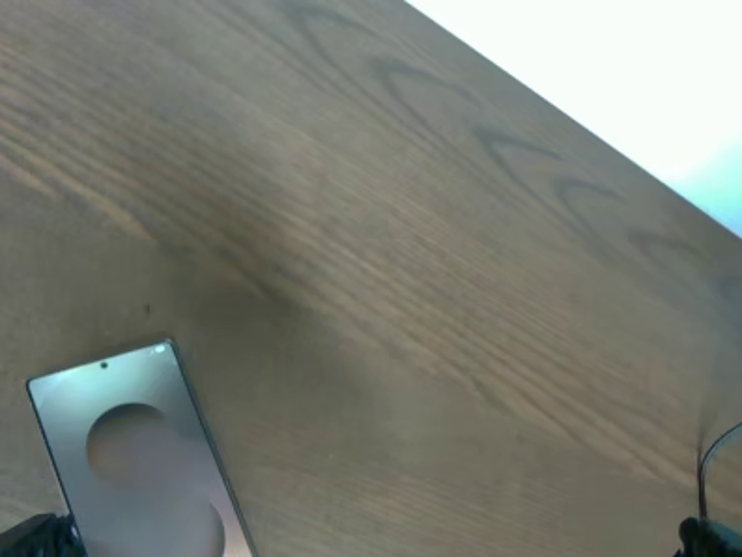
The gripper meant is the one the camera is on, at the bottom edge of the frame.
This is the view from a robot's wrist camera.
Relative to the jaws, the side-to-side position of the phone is 5 inches to the left.
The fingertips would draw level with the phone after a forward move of 7 inches.
